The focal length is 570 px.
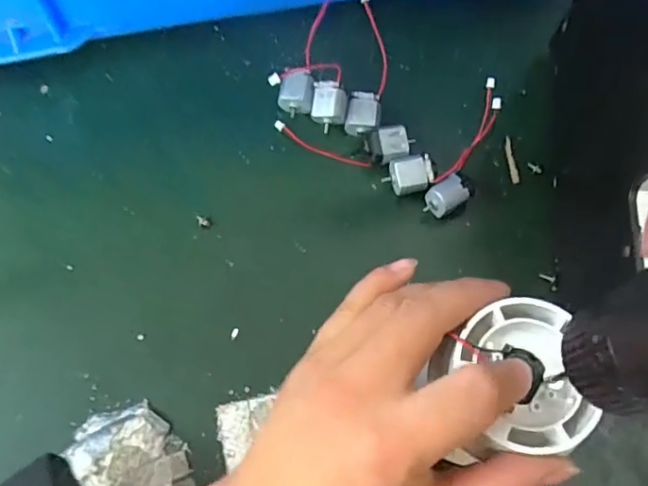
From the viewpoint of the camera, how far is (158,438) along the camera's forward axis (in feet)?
0.893

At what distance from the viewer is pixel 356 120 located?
314 mm

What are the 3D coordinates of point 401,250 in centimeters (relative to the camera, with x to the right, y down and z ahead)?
(4.2, 0.4, 30.8)

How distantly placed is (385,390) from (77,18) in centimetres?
25.9

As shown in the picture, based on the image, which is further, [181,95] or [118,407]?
[181,95]

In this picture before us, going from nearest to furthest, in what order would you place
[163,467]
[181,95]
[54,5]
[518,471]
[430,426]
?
[430,426] → [518,471] → [163,467] → [54,5] → [181,95]

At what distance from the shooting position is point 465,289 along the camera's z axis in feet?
0.679

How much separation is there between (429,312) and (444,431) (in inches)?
1.62

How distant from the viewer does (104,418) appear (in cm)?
27.5

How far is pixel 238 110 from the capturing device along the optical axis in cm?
33.2

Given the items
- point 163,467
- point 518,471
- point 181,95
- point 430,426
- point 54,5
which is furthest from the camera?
point 181,95

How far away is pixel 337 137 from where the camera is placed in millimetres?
323

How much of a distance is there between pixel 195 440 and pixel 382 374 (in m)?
0.127

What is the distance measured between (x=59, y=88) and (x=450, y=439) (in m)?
0.290

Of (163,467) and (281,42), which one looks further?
(281,42)

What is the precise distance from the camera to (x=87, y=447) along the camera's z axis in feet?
0.887

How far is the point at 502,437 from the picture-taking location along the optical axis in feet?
0.633

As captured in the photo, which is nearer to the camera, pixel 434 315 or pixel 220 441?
pixel 434 315

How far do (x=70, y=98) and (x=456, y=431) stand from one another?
281 millimetres

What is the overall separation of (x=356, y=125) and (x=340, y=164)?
0.024 m

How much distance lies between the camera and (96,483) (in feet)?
0.872

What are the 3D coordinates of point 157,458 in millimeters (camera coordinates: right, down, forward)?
(-79, 101, 269)

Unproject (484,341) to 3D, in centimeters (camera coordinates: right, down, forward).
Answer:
(5.8, 3.6, 20.6)
